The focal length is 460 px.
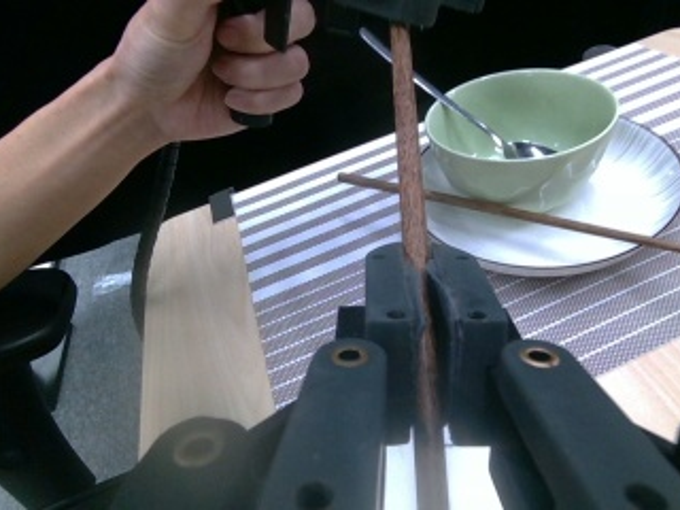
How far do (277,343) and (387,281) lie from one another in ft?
0.737

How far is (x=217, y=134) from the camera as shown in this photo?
285 mm

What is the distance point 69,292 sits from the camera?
1.190 ft

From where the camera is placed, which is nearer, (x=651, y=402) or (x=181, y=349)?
(x=651, y=402)

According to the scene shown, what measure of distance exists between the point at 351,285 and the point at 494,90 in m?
0.181

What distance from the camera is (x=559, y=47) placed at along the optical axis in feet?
4.756

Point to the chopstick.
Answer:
[406,160]

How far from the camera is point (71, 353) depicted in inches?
52.83

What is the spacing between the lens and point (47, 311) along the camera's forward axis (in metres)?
0.341

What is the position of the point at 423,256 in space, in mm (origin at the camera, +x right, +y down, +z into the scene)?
(20, 0, 105)

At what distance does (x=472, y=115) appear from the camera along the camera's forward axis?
1.079 feet

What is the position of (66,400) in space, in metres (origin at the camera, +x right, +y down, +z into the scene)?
(-0.692, 0.371, 1.221)

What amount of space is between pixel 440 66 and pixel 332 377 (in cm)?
142.7

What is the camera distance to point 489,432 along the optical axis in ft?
0.253

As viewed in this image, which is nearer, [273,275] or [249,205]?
[273,275]

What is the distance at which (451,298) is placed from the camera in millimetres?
83

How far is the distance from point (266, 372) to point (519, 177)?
193mm

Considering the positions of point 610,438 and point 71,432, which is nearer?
point 610,438
